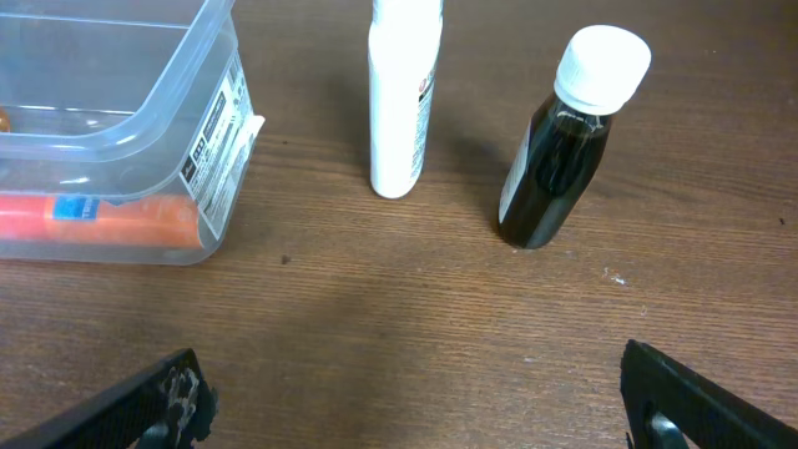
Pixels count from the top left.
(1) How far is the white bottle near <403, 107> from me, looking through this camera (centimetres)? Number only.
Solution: 19.0
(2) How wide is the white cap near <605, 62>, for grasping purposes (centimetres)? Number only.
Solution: 3.0
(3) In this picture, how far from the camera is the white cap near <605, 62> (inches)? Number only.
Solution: 5.9
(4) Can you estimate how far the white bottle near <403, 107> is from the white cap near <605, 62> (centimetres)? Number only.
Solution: 8.5
